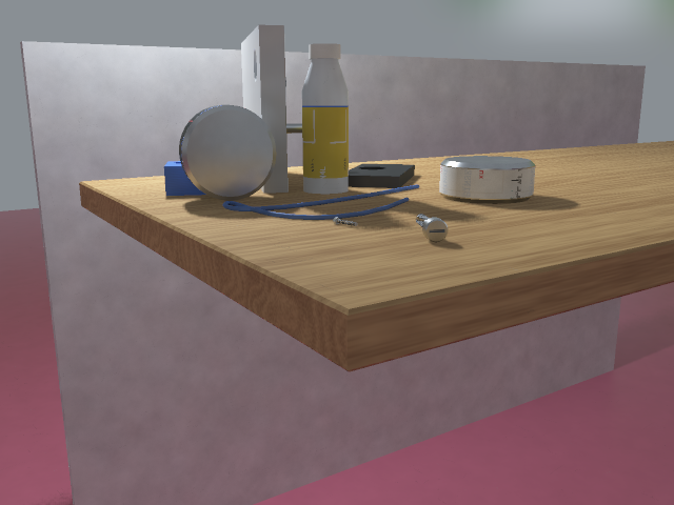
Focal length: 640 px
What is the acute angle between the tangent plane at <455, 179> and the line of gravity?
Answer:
~0°
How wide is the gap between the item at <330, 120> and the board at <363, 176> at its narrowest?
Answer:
~0.010 m
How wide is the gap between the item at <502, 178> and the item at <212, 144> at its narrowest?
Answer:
~0.152 m
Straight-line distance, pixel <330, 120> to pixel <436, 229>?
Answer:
~0.234 m
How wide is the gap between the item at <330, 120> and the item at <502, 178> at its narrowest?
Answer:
~0.092 m
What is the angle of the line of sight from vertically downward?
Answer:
~76°
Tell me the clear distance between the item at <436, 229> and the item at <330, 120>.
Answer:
~0.187 m
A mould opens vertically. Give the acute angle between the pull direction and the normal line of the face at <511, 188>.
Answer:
~90°
